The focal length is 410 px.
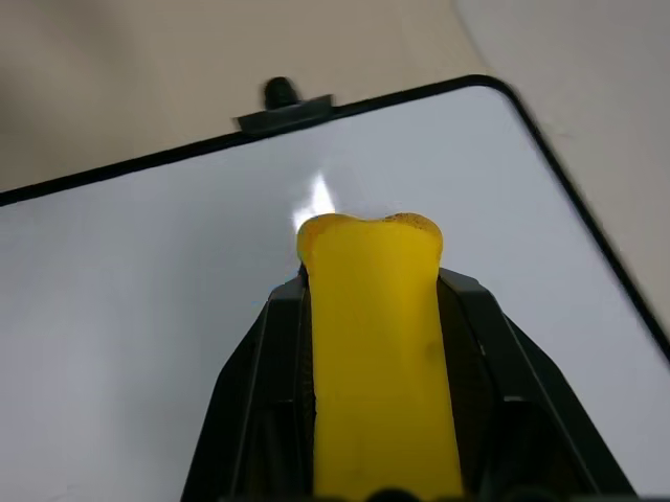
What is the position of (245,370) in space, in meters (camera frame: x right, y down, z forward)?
(-0.014, 0.020, 0.068)

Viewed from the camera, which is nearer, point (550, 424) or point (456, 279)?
point (550, 424)

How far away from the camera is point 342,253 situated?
3.53 inches

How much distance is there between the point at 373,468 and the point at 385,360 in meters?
0.019

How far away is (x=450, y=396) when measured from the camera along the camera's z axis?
0.078 metres

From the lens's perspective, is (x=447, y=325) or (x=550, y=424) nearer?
(x=550, y=424)

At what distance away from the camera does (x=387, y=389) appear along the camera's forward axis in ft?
0.247

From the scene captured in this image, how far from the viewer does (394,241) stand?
0.297ft

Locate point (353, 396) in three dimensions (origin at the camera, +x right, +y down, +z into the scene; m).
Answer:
(0.004, 0.027, 0.076)

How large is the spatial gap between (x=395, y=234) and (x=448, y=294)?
1.7 cm

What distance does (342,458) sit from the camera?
7.1 cm

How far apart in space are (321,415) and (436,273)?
40 millimetres

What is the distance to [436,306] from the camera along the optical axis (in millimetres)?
89

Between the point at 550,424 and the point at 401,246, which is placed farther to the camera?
the point at 401,246

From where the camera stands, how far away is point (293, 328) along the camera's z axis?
0.076 meters

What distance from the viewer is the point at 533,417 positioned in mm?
62

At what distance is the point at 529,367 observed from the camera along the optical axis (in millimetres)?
65

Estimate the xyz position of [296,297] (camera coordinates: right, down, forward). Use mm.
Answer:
(-7, 10, 85)
